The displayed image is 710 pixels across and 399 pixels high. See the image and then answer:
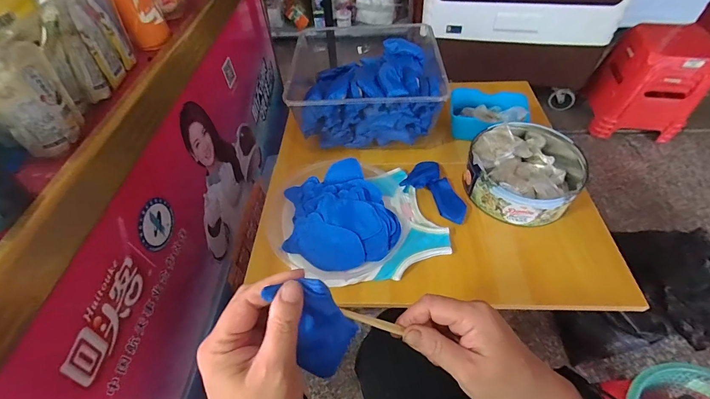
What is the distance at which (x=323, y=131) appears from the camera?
64.8 centimetres

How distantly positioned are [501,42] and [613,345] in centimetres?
102.3

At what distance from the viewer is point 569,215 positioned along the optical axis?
578 mm

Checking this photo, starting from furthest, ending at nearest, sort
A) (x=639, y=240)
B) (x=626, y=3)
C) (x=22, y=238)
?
(x=626, y=3)
(x=639, y=240)
(x=22, y=238)

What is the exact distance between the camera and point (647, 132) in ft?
4.129

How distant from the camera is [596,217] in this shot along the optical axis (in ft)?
1.861

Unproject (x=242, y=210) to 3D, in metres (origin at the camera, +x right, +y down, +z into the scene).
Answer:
(-0.305, 0.029, 0.901)

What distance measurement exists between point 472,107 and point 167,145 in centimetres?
59.7

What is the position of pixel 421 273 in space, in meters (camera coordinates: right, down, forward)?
(0.105, 0.115, 0.525)

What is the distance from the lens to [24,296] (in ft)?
1.145

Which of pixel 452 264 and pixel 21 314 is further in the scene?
pixel 452 264

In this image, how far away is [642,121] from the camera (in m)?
1.241

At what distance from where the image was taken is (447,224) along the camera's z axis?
57.4 cm

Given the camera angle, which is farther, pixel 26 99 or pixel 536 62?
pixel 536 62

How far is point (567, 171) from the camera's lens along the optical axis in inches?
24.18

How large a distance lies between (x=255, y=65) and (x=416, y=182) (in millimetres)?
656

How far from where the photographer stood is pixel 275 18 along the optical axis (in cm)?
171.7

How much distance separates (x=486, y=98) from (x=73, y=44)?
703mm

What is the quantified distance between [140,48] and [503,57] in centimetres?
118.7

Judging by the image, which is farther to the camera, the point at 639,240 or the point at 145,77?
the point at 639,240

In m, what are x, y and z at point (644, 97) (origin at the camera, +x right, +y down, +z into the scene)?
(1.032, -0.365, 1.191)

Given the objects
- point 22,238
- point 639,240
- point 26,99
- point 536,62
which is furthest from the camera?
point 536,62

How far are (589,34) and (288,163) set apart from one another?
1.171 meters
